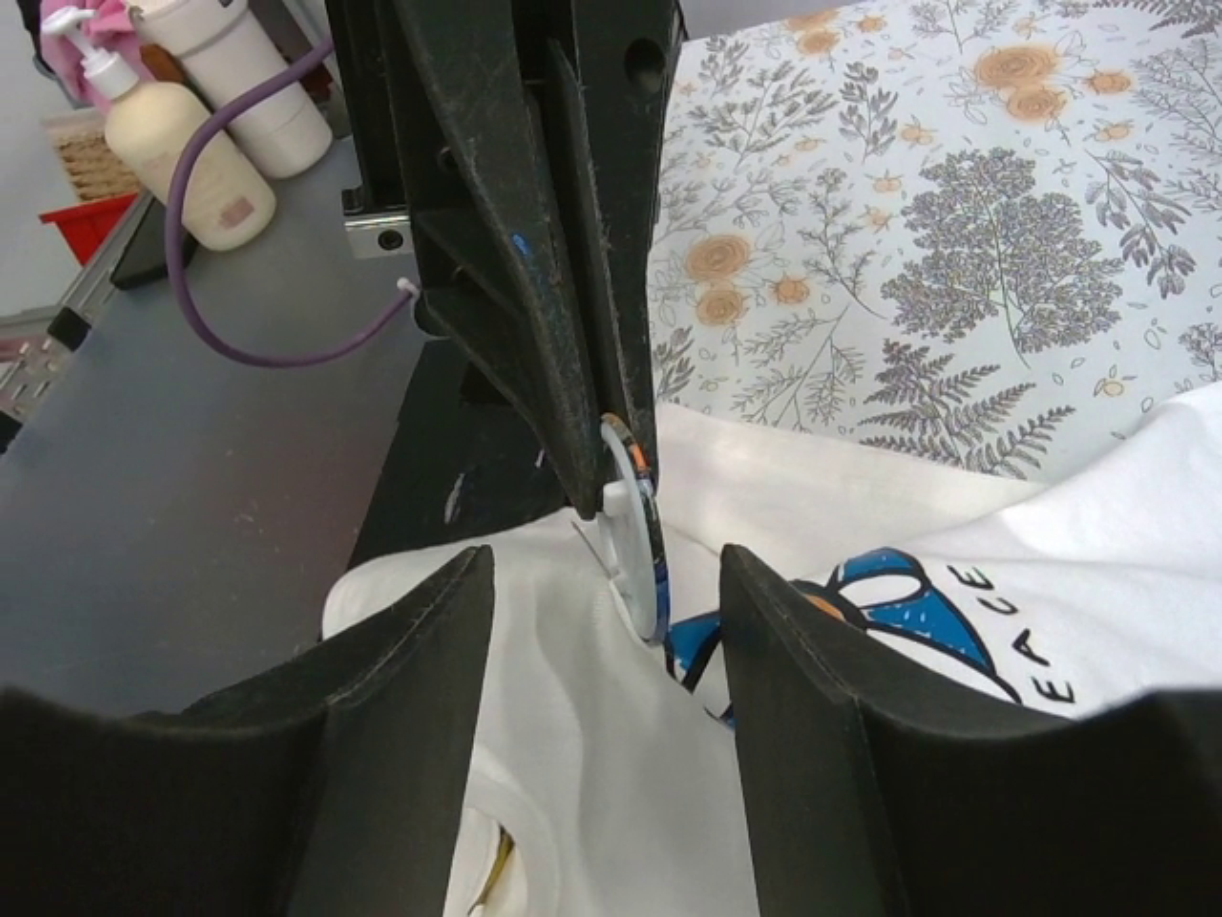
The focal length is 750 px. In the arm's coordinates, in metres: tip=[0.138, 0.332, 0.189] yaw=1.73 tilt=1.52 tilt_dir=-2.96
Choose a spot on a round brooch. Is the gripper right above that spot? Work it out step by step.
Round brooch: pixel (632, 526)
Spot straight below the gripper: (604, 563)
Offset right in the picture ≈ 0.010 m
Offset up in the picture ≈ -0.003 m
Picture right, in the arm's axes = (cos(yaw), sin(yaw)) = (cos(1.73), sin(1.73)) = (-0.159, 0.987)
Picture up, in the arm's axes = (-sin(yaw), cos(yaw)) = (-0.987, -0.159)
Move = offset right * picture right + offset up * picture up = 0.010 * (-0.159, 0.987) + (-0.003) * (-0.987, -0.159) = (0.001, 0.010) m
Goal = tip + move = (0.138, 0.332) + (0.001, 0.010) = (0.139, 0.342) m
Length of the move = sqrt(0.001^2 + 0.010^2) = 0.010 m
Lined up (within 0.02 m)? 0.010 < 0.02, so yes
